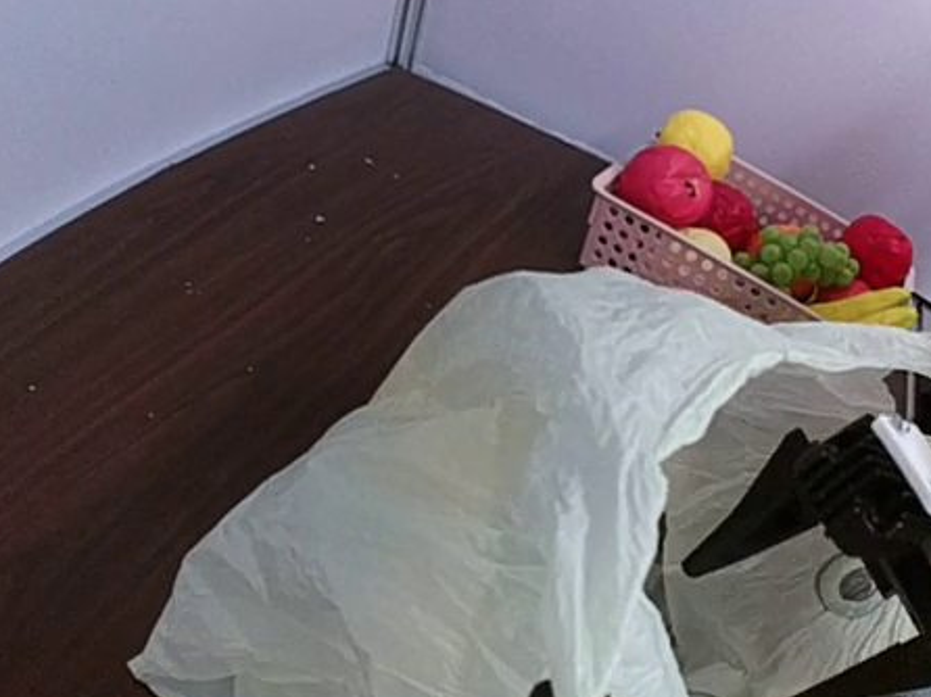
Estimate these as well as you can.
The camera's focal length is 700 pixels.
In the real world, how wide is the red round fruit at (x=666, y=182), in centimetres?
I'd say 7.5 cm.

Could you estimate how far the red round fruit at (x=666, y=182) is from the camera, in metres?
Close to 0.560 m.

